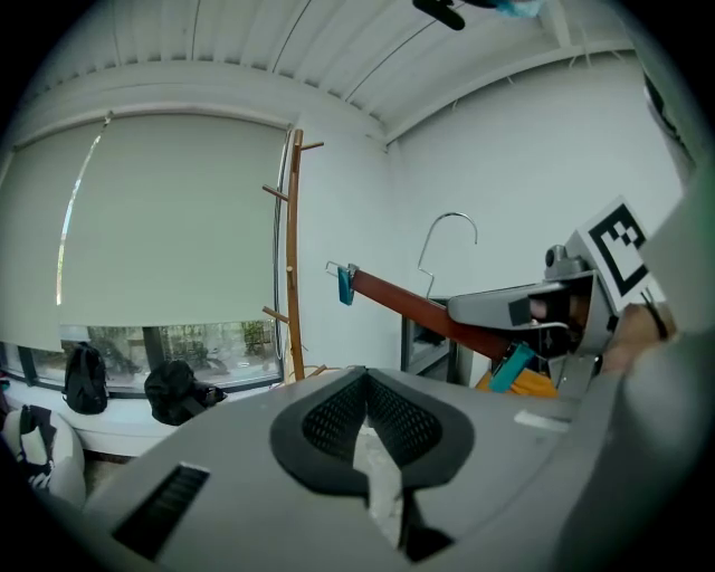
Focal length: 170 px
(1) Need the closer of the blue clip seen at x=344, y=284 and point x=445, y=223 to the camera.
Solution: The blue clip seen at x=344, y=284 is the nearer one.
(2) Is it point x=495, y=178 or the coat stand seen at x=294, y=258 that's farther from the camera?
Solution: I'd go with point x=495, y=178.
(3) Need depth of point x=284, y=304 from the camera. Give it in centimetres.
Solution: 113.8 cm from the camera.
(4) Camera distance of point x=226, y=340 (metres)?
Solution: Close to 1.033 m.
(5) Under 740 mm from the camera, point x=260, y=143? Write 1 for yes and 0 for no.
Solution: 0
